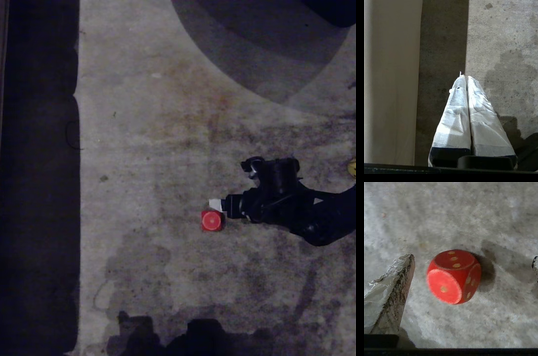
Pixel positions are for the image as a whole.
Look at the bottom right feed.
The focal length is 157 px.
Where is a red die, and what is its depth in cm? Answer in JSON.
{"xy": [454, 276], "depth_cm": 15.8}
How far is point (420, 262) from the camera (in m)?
0.249
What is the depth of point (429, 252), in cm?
22.6
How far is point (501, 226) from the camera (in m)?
0.158
